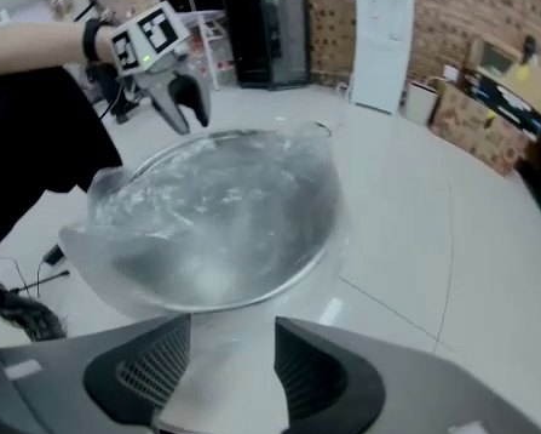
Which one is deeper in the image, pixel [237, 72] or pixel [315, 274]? pixel [237, 72]
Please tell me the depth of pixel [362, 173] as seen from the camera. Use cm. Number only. 67.4
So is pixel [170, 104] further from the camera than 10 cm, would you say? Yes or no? Yes
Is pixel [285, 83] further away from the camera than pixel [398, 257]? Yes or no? Yes
